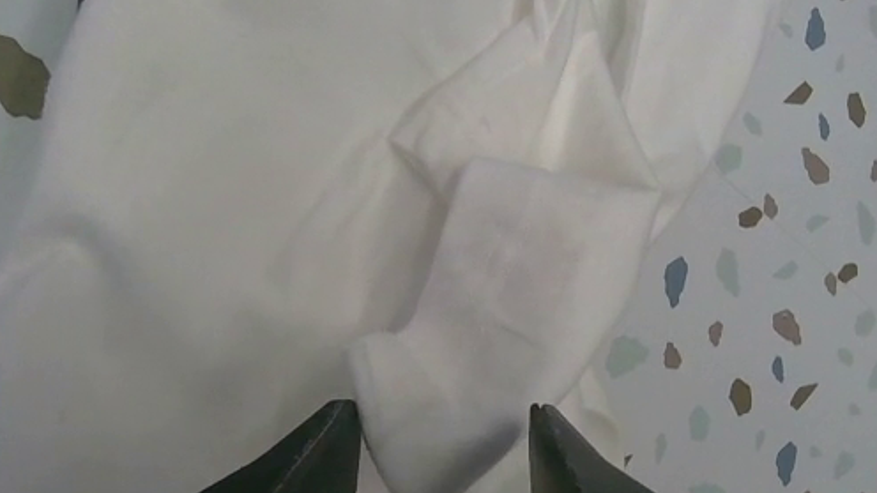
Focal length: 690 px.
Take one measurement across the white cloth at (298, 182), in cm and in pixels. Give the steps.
Actual span ≈ 14.6 cm
Edge pixels: (51, 85), (620, 309)
Span in the image = √((620 - 51)² + (309 - 85)²) = 612 px
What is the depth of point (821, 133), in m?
0.304
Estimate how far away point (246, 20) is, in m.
0.173
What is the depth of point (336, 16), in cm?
18.3
